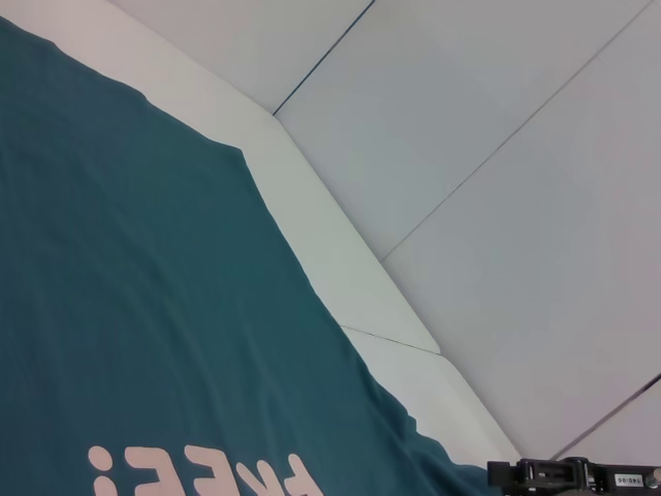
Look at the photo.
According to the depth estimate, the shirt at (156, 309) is 42.9 cm from the camera.
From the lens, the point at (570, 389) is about 82.2 cm away.
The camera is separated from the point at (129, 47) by 82.1 cm.
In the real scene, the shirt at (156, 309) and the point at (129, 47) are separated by 51.5 cm, point to point.
